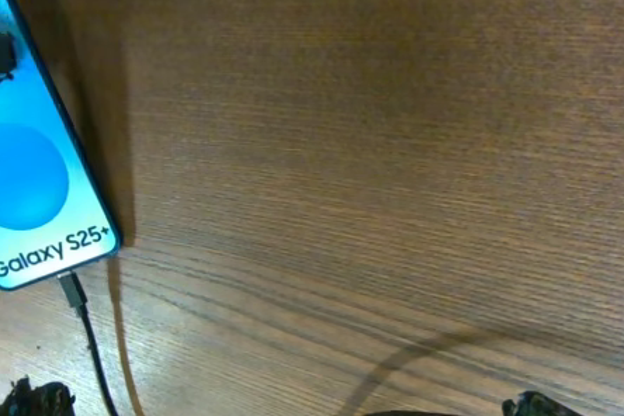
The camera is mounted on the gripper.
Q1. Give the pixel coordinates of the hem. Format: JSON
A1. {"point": null}

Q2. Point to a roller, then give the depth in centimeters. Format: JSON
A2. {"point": null, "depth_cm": null}

Q3. Find a phone. Give the pixel, then the depth in centimeters. Format: JSON
A3. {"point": [6, 174], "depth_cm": 24}

